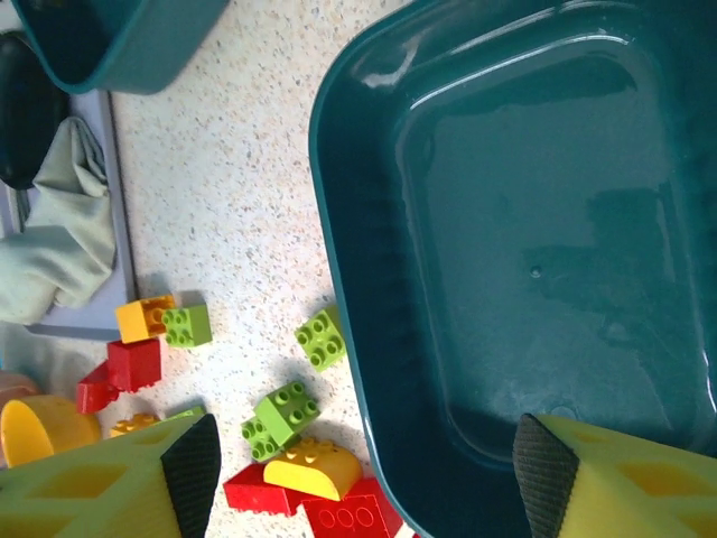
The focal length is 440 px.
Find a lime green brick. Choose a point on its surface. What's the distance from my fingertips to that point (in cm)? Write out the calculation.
Where the fingertips would meet: at (366, 436), depth ≈ 9.3 cm
Lime green brick: at (319, 336), depth ≈ 28.1 cm
Ahead = object depth - fingertip depth = 28.1 - 9.3 = 18.8 cm
Right of the fingertips ≈ -2.7 cm
Down from the fingertips ≈ 0.6 cm
Distance = √(ahead² + right² + down²) = √(18.8² + (-2.7)² + 0.6²) = 19.0 cm
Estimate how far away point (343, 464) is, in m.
0.292
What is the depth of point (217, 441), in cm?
9.3
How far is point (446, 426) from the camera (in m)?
0.260
